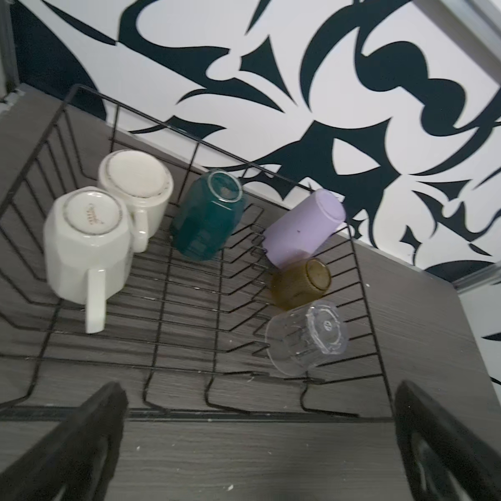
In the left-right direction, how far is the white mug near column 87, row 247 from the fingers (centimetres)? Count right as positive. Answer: -14.1
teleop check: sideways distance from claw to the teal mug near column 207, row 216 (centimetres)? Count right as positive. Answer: -5.8
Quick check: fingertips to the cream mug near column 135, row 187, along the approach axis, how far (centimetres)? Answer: 24.4
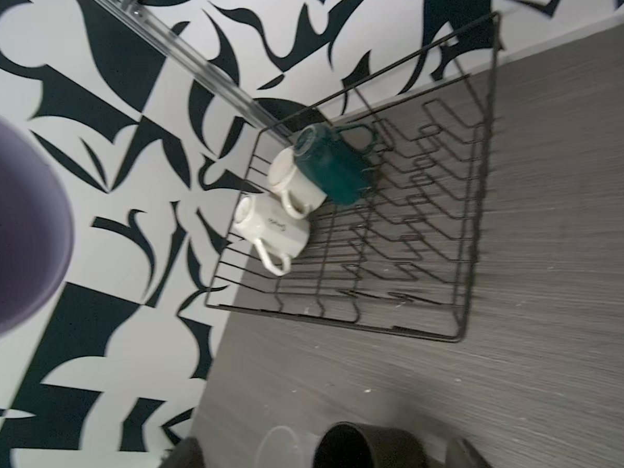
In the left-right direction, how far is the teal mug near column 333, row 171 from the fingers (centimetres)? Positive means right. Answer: -0.3
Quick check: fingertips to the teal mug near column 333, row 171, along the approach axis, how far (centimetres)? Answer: 43.3
